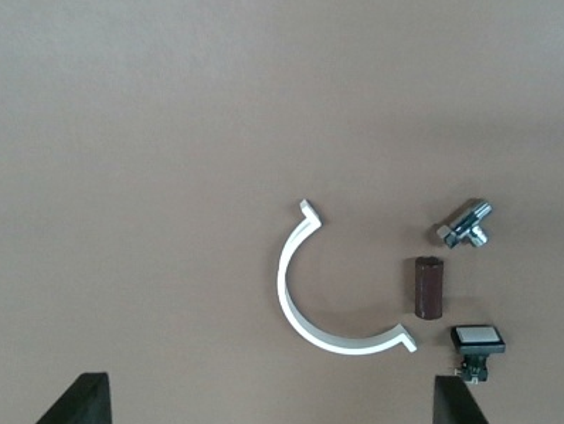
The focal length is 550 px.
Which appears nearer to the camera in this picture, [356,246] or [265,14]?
[265,14]

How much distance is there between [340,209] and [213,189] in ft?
0.439

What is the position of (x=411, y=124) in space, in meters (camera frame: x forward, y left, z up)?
(0.546, -0.131, 0.088)

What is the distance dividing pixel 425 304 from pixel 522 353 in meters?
0.139

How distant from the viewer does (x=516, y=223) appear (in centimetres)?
56.7

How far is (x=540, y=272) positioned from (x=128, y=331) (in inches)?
17.92

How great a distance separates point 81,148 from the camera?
56.8cm

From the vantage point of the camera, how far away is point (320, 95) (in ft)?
1.782

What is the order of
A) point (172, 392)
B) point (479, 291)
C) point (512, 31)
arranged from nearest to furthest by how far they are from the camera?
1. point (512, 31)
2. point (479, 291)
3. point (172, 392)

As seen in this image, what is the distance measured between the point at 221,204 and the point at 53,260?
0.638 feet

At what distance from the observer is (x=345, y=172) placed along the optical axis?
56.2cm

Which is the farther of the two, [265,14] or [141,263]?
[141,263]

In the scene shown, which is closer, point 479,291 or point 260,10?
point 260,10

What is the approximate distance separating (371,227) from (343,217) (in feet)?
0.104

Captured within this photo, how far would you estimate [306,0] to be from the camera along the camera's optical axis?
20.51 inches

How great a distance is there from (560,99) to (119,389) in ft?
1.869

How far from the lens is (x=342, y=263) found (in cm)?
58.7

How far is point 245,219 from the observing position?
0.579 m

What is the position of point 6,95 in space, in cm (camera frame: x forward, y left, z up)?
(55.8, 27.6, 11.7)

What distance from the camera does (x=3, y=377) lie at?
25.24 inches

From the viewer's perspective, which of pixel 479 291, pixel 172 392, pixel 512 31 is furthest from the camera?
pixel 172 392

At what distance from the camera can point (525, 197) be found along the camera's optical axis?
0.560m

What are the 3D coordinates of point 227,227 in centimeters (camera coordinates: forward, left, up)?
(58.3, 5.7, -1.6)
